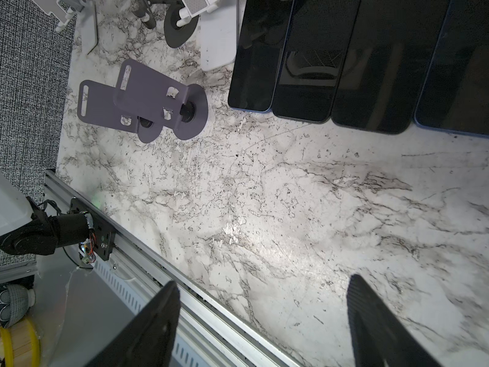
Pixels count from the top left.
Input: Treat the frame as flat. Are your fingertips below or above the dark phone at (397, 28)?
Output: In the frame, the fingertips are below the dark phone at (397, 28).
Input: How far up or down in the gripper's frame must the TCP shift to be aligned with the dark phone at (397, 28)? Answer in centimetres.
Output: Shift 11.7 cm up.
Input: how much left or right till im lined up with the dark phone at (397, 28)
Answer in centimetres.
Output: Should be 14.0 cm right.
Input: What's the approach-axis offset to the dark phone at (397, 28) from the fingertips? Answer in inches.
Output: 6.6 in along the approach axis.
